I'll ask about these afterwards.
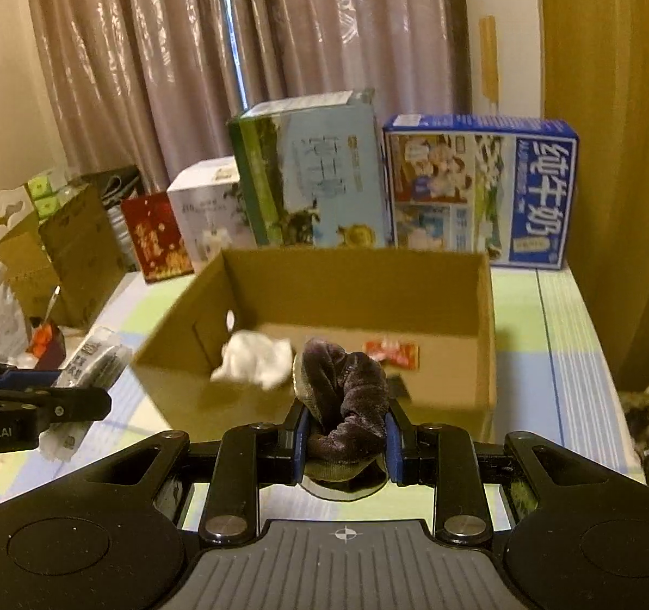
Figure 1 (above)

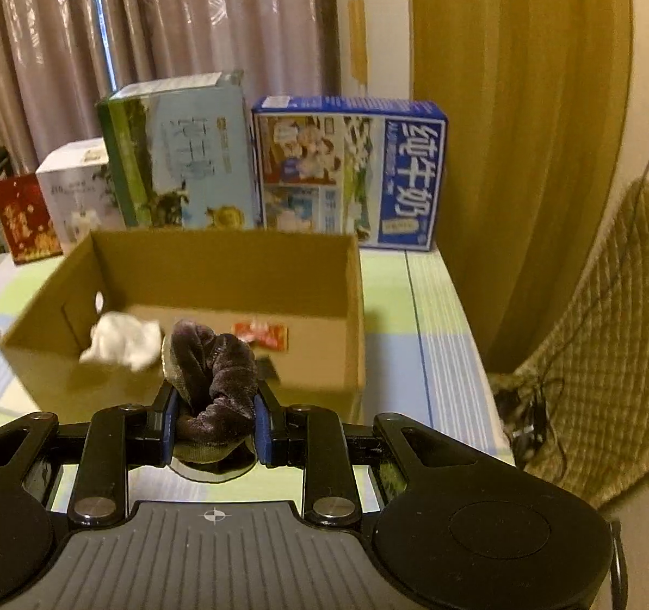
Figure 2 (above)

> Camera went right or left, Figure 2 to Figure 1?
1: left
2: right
1
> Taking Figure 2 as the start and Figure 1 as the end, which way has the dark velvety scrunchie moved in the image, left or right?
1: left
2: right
2
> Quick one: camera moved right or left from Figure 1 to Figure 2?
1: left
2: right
2
